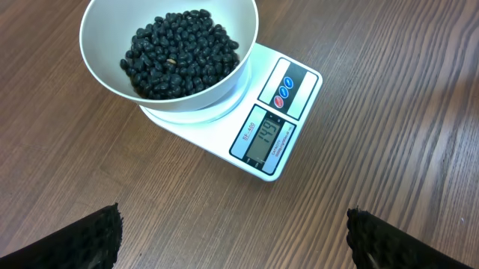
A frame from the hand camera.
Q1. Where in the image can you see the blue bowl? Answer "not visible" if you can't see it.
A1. not visible

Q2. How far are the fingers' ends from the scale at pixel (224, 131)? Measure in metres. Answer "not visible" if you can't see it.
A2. 0.186 meters

